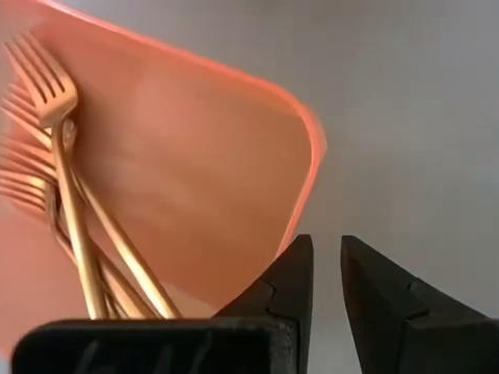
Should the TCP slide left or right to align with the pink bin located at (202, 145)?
Left.
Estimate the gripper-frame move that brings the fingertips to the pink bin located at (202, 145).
Left: 53 mm; up: 22 mm; forward: 54 mm.
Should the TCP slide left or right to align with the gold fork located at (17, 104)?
Left.
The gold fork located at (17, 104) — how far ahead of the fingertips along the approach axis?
About 80 mm.
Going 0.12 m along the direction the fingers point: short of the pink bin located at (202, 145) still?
No.
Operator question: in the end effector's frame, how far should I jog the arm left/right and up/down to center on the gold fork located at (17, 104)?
Left: 155 mm; up: 38 mm.
